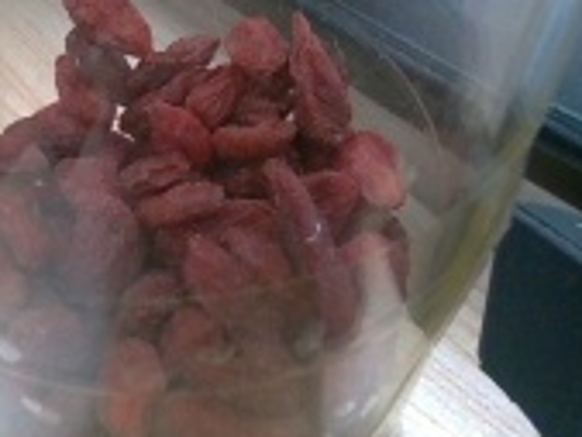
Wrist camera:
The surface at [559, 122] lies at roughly 0.147 m from the camera.
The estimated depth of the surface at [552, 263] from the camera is 0.087 m.
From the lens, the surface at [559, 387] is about 0.086 m away.
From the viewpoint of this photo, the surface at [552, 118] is 0.148 m away.
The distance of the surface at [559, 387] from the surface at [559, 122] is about 0.073 m.
